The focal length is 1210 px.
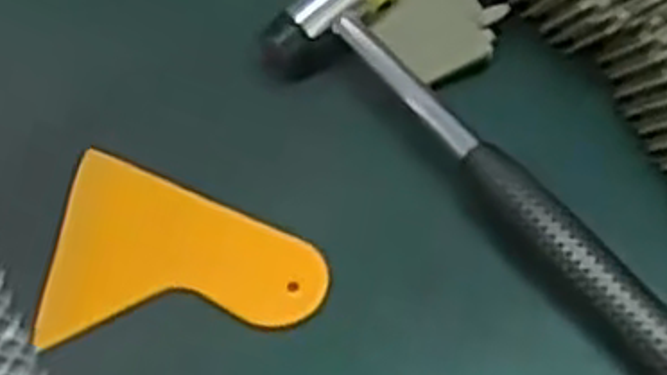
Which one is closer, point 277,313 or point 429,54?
point 277,313

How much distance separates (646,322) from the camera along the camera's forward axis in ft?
1.394

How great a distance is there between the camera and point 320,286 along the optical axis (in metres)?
0.449

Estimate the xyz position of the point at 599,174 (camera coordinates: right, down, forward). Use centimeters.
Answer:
(10.7, -0.5, 48.1)

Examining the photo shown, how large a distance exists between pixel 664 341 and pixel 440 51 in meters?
0.155

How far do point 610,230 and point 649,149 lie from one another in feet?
0.124

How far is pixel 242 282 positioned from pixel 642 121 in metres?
0.172

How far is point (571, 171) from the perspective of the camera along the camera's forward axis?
48.2 cm

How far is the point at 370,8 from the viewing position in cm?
50.5

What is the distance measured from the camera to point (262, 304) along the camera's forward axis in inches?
17.45

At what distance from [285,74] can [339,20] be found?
32 millimetres

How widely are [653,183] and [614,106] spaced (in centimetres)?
4.1

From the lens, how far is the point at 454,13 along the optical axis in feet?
1.680

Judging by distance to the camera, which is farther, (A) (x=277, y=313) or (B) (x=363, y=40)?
(B) (x=363, y=40)

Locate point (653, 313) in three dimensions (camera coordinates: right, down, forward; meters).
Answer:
(0.113, 0.044, 0.426)

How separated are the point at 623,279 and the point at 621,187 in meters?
0.055

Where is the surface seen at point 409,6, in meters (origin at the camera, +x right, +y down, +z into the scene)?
(0.033, -0.077, 0.514)

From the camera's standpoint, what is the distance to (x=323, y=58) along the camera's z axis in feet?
1.671

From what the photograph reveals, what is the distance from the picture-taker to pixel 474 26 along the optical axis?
0.510 meters

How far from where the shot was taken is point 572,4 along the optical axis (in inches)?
19.28
